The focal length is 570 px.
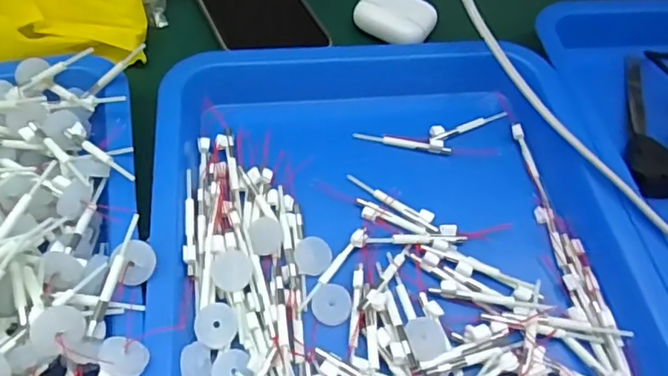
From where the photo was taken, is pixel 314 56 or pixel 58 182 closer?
pixel 58 182

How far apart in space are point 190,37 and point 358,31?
0.423 ft

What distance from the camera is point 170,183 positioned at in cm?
31.7

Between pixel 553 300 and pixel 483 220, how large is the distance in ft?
0.189

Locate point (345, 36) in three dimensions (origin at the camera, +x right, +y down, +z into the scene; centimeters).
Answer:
(0.9, -11.7, 43.2)

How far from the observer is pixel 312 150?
0.365m

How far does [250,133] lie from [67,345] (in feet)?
0.554

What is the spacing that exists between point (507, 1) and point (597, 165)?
16.33 inches

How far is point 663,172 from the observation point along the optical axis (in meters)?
0.353

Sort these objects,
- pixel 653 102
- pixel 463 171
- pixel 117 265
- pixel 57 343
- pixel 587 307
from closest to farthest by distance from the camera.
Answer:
pixel 57 343 → pixel 117 265 → pixel 587 307 → pixel 463 171 → pixel 653 102

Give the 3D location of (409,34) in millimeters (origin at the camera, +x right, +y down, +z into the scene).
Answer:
(55, -114, 418)

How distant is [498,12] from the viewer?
2.282ft

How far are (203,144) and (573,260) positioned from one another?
0.229 metres

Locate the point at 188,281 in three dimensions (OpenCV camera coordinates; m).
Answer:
(-0.075, 0.048, 0.296)

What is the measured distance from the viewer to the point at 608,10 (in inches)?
16.51

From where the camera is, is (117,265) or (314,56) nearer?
(117,265)

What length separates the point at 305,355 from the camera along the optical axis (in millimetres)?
296

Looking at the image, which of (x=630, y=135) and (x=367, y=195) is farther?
(x=630, y=135)

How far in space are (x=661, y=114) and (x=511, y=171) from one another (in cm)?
13.0

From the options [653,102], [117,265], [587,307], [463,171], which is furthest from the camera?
[653,102]

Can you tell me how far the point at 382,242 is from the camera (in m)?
0.329

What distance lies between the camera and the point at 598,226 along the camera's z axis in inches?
13.06

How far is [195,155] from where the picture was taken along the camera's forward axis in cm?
35.4
